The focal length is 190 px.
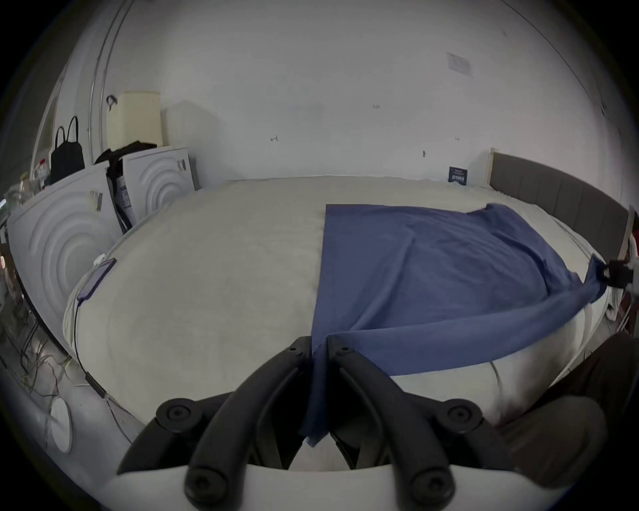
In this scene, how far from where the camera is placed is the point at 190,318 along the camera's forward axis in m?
0.20

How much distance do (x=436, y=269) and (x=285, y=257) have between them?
0.23 meters

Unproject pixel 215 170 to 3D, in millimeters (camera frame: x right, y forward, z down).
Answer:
(-761, 1152, -626)

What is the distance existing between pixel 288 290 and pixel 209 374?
14.0cm

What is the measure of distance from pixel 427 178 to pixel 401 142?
31.9 cm

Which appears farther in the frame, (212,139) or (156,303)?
(212,139)

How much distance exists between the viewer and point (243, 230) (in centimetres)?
40.6

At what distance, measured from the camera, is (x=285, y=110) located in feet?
3.08

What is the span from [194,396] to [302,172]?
4.067 ft

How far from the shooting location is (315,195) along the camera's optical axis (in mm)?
620

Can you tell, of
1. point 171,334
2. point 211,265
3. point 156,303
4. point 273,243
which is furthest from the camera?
point 273,243

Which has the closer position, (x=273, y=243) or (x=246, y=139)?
(x=273, y=243)

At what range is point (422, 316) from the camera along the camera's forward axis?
0.18 m

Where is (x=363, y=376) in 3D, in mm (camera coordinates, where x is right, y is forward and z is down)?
(18, 65, 49)

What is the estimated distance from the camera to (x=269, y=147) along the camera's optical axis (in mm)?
1073

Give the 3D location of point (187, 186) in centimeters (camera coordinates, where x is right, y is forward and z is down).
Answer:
(-88.2, 100.3, -46.8)

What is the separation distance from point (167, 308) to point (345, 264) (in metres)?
0.27

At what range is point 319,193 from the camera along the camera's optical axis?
2.088ft

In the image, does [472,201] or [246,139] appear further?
[246,139]

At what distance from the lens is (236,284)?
25.3cm

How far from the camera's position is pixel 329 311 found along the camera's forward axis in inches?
7.73

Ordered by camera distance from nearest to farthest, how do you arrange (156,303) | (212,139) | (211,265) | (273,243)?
1. (156,303)
2. (211,265)
3. (273,243)
4. (212,139)

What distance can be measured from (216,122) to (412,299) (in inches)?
58.23
